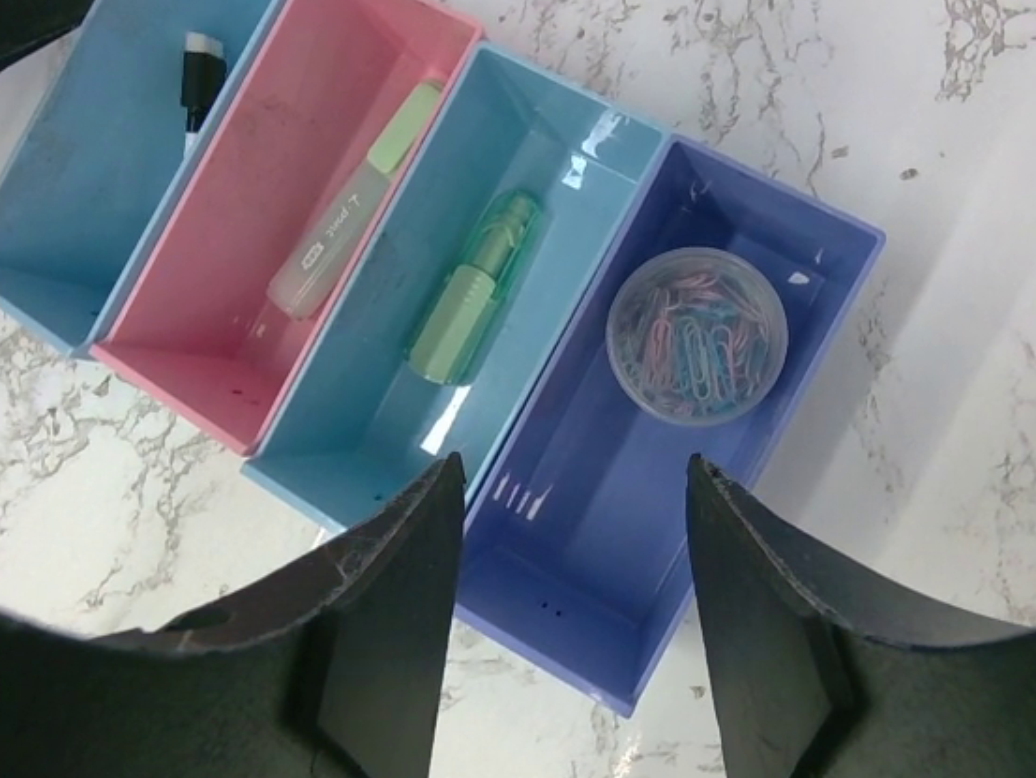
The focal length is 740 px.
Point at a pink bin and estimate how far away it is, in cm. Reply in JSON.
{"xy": [201, 338], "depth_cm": 29.8}
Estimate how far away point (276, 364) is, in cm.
32.4
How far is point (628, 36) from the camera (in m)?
0.31
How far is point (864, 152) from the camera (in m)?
0.29
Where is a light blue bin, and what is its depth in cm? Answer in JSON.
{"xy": [358, 426], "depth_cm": 30.0}
